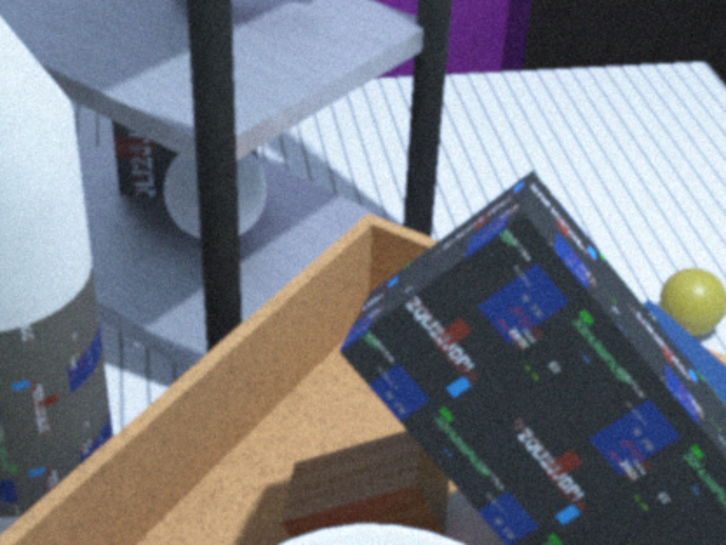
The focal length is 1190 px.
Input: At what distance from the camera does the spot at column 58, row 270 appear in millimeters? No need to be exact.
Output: About 509 millimeters
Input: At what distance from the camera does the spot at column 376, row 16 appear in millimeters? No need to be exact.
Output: About 720 millimeters
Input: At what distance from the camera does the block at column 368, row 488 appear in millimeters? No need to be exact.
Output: About 554 millimeters
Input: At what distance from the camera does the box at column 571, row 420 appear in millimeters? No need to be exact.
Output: About 471 millimeters
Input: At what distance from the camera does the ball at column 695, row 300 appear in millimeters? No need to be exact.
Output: About 731 millimeters
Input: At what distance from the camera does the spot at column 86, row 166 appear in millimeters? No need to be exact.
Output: About 862 millimeters
